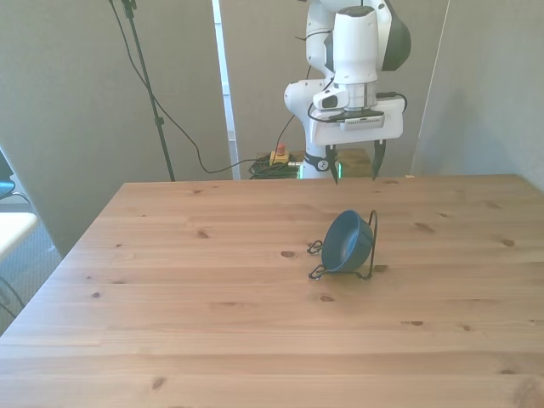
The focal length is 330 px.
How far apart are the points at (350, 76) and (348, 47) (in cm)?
5.3
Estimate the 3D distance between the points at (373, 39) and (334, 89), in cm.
11.2
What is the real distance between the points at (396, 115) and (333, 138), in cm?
13.5
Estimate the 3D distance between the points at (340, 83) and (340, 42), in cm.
7.4
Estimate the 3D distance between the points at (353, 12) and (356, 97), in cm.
14.6
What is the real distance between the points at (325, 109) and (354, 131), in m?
0.084
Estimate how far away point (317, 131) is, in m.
0.704
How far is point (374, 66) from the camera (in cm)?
63.7
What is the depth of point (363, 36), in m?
0.599
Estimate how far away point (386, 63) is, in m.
0.701
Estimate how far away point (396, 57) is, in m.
0.688
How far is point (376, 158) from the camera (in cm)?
73.9
